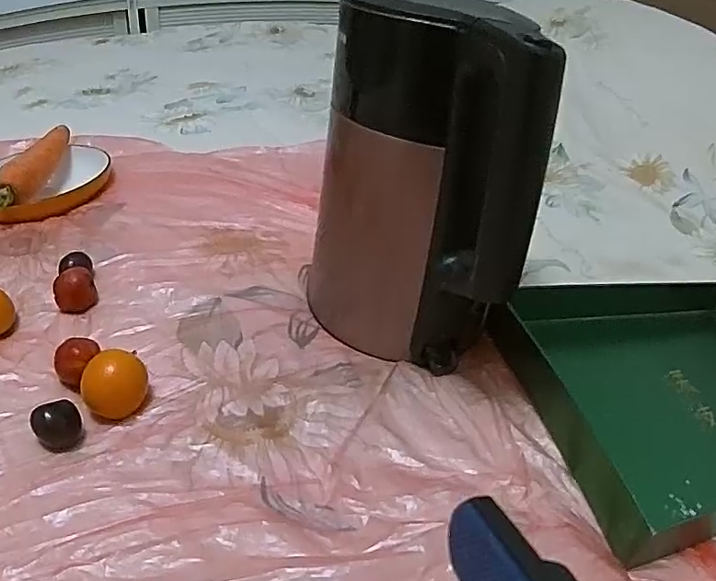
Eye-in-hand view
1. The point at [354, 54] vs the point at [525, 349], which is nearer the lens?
point at [354, 54]
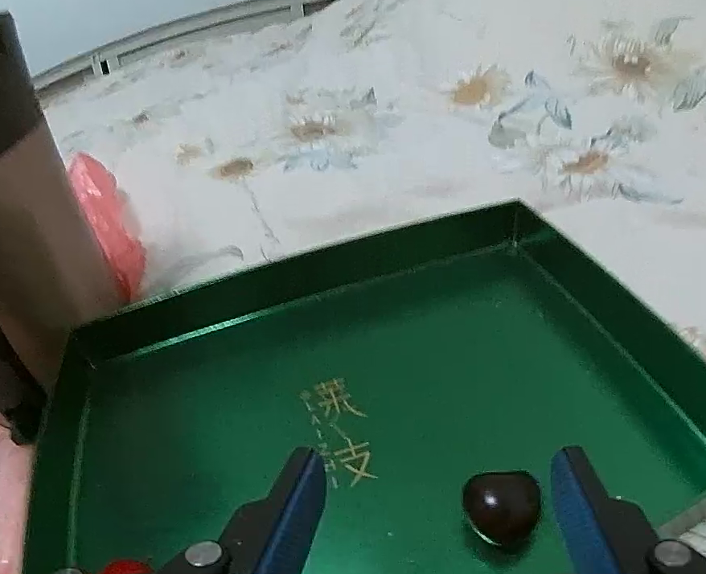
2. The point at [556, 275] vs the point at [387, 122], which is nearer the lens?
point at [556, 275]
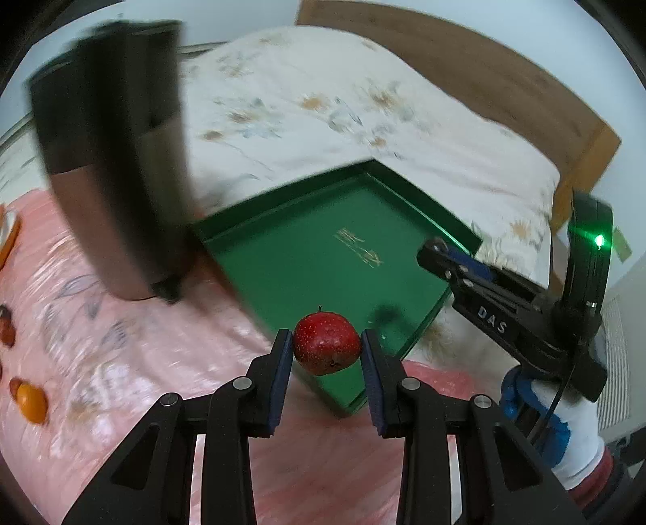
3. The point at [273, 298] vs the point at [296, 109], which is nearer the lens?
point at [273, 298]
